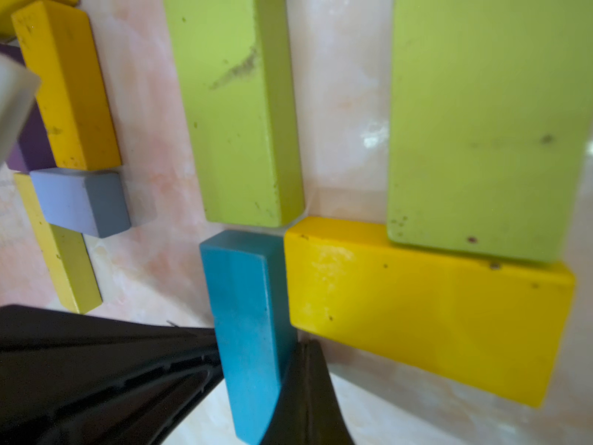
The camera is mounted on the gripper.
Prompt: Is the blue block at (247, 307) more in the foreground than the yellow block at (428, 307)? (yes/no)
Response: no

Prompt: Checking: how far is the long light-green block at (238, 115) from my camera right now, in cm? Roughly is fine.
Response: 7 cm

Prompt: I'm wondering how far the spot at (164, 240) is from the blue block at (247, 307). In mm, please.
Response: 68 mm

